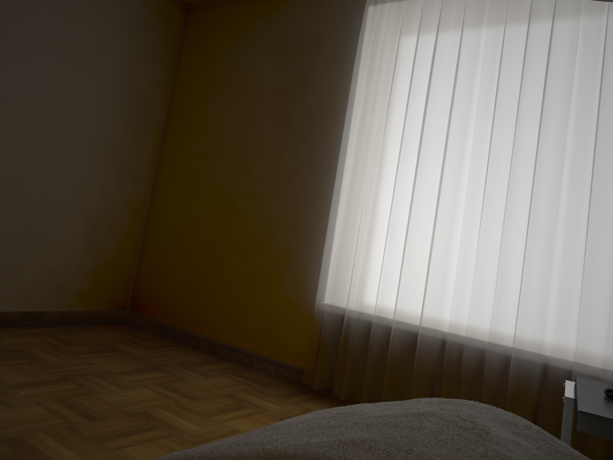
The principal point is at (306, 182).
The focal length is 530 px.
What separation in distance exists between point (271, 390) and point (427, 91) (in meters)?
1.75

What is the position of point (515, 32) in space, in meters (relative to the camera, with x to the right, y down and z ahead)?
(1.01, -0.72, 2.54)

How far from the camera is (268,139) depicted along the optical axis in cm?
343

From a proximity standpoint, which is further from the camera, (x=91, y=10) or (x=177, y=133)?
(x=177, y=133)

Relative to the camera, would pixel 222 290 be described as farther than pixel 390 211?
Yes

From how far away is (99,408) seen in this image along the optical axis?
213 centimetres

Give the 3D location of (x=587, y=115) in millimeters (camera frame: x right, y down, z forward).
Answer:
(1213, -287, 2282)

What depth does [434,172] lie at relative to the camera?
2651 millimetres

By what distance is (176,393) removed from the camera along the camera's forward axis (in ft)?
8.12

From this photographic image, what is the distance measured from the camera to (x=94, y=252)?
3666 millimetres

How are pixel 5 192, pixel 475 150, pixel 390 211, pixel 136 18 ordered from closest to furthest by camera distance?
pixel 475 150 → pixel 390 211 → pixel 5 192 → pixel 136 18

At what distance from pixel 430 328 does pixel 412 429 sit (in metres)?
1.69

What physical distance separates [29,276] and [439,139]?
261cm

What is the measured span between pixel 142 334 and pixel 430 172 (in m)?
2.28

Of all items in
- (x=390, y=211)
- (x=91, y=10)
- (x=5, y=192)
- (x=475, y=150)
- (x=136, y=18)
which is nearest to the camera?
(x=475, y=150)

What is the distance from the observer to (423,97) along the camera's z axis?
9.08ft

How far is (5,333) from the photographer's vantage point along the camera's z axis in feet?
10.1

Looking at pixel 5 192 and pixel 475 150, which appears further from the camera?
pixel 5 192

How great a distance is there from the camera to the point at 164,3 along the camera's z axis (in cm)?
402

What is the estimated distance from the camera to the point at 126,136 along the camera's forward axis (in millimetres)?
3809

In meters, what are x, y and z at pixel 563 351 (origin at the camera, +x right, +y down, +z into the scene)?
(1.06, 0.69, 2.18)

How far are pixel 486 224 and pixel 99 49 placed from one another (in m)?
2.76

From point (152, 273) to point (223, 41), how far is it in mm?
1767
